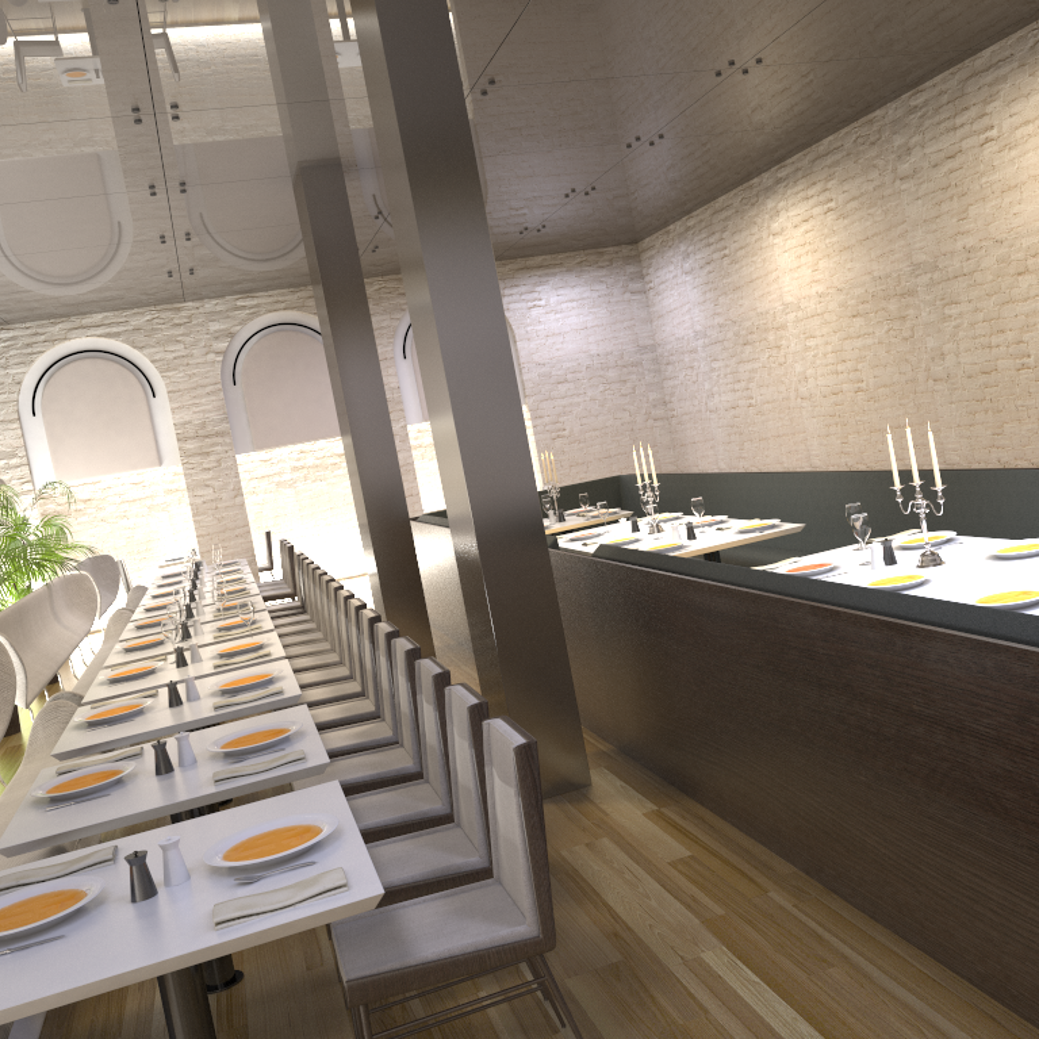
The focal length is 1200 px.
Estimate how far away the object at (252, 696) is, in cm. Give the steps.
Opposite edges: (213, 707), (283, 689)
Real size: about 29.8 cm
Size in the image = sqrt((283 - 213)^2 + (707 - 689)^2) = 72 px
Depth = focal length * real size / size in the image = 1200 * 29.8 / 72 = 496.7 cm
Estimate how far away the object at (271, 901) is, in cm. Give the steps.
Opposite edges: (213, 917), (346, 877)
Real size: about 30.0 cm
Size in the image = sqrt((346 - 213)^2 + (917 - 877)^2) = 139 px
Depth = focal length * real size / size in the image = 1200 * 30.0 / 139 = 259.0 cm
